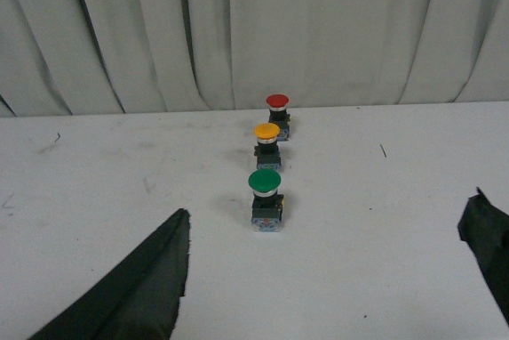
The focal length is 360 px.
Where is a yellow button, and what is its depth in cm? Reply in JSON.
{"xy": [265, 131], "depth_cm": 50.4}
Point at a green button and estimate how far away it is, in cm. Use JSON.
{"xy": [263, 180], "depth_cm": 41.8}
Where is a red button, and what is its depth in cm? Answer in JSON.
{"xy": [277, 100], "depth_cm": 59.1}
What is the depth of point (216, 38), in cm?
62.7
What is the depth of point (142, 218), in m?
0.47
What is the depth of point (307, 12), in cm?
60.1
